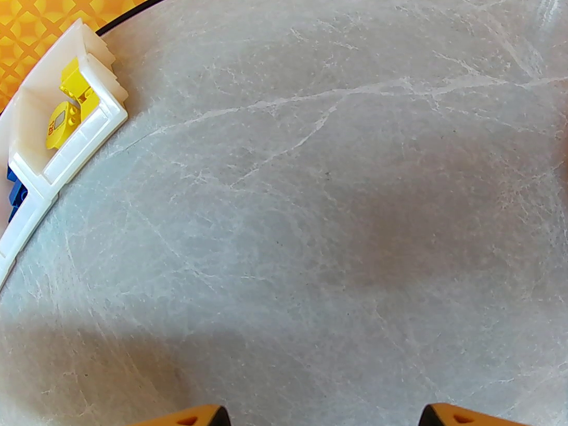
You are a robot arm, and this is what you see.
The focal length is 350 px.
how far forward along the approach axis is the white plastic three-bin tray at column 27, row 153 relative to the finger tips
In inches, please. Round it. 8
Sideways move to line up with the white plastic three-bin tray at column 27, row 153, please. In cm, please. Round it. left by 29
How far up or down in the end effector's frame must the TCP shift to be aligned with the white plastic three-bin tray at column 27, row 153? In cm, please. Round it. up by 5
